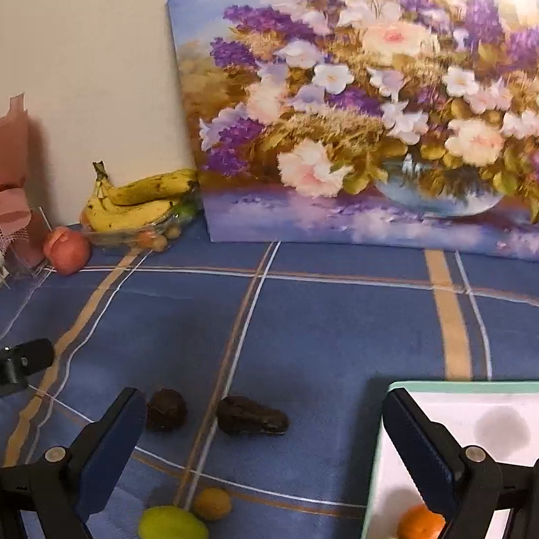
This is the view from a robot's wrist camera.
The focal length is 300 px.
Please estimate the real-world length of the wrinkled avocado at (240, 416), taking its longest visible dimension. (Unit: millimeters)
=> Approximately 51 mm.
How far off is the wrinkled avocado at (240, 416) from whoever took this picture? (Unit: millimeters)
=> About 208 mm from the camera.
